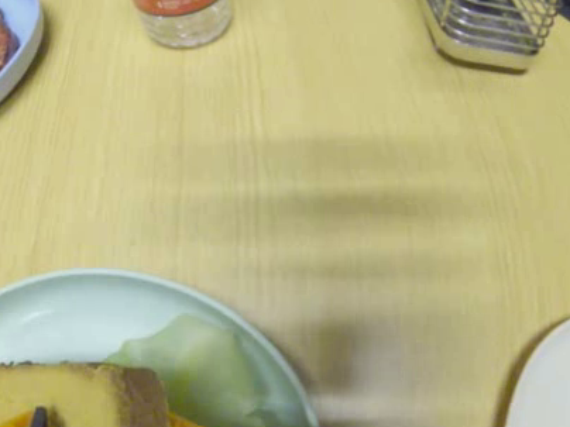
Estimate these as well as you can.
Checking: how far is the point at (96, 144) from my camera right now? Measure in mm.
254
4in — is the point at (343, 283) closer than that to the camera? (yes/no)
No
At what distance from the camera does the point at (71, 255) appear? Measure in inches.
8.7
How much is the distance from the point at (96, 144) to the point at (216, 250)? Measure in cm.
10.8
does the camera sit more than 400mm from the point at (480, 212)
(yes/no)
No
